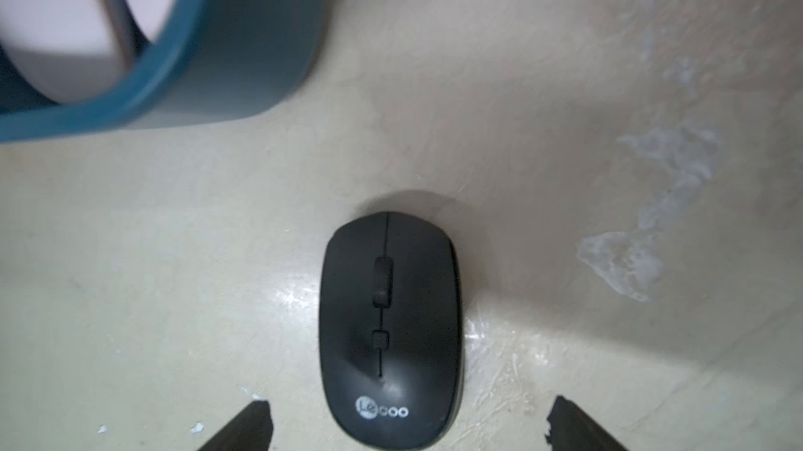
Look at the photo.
**sideways move needed to align with the blue bin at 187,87 in meters? Roughly is fine. Just the number. Use signs: + is right.**
-0.06

**How far does the black mouse lie from the point of view of this shot in meters? Roughly is fine. Just the number.**
0.11

**How far do the arm's fingertips sit from the white logo at 367,408 in meters? Roughly is fine. Just the number.**
0.03

